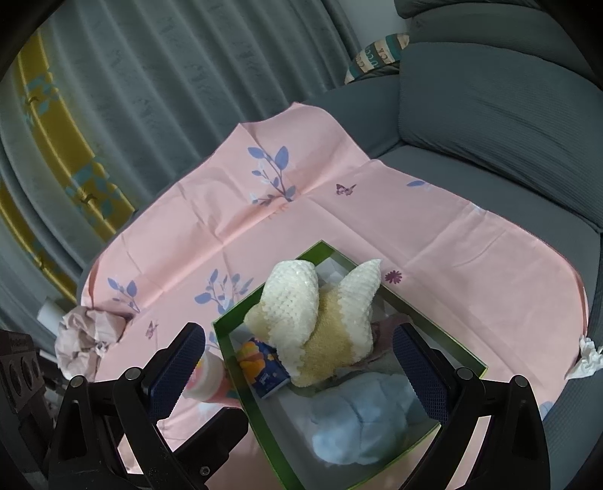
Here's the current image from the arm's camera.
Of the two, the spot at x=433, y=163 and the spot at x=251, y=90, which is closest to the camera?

The spot at x=433, y=163.

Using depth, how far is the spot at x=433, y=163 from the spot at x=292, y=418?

63.3 cm.

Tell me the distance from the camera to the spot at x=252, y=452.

22.1 cm.

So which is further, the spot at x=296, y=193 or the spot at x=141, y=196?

The spot at x=141, y=196.

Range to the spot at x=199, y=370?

22.0 cm.

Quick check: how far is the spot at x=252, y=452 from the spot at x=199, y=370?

13.9 cm.

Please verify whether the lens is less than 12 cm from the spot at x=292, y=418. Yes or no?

No.

